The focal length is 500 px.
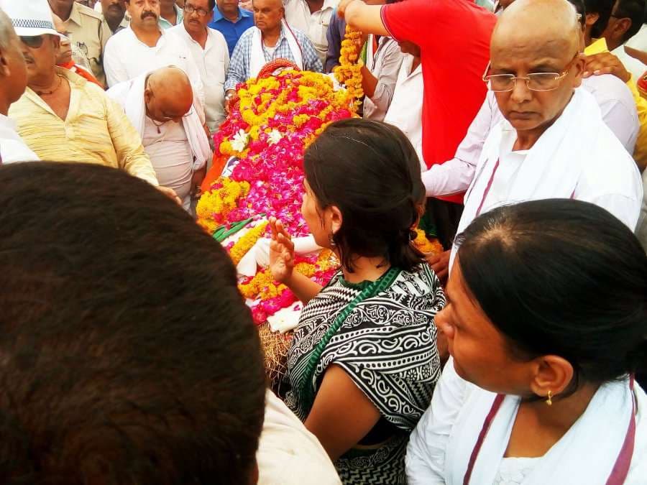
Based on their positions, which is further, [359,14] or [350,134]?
[359,14]

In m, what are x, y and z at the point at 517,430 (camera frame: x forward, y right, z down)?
(1.25, 0.49, 0.47)

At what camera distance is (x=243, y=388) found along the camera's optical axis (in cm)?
52

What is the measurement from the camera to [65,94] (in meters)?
3.01

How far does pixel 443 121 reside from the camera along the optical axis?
2.81 metres

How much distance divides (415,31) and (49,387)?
264 centimetres

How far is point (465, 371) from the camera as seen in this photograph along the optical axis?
46.2 inches

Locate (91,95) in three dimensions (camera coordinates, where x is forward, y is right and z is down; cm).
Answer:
(312, -146, -93)

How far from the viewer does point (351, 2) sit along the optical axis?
2.91 metres

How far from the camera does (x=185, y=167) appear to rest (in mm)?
4066

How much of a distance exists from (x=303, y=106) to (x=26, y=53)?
5.39 ft

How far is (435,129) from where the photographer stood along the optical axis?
2.85 metres

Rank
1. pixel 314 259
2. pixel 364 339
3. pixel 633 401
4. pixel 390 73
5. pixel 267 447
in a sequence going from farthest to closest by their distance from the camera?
pixel 390 73 > pixel 314 259 > pixel 364 339 > pixel 633 401 > pixel 267 447

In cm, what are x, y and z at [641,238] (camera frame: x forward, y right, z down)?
(238, 153, -2)

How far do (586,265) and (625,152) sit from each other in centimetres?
99

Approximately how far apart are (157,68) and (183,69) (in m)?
0.62

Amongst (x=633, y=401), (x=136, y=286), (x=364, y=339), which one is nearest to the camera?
(x=136, y=286)

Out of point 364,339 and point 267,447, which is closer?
point 267,447

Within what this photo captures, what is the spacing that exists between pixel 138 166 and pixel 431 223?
1.93m

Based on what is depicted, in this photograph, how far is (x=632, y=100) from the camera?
2.33 metres

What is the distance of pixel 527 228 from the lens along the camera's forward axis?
105 centimetres

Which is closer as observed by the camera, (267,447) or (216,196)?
(267,447)

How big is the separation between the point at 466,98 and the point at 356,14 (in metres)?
0.79
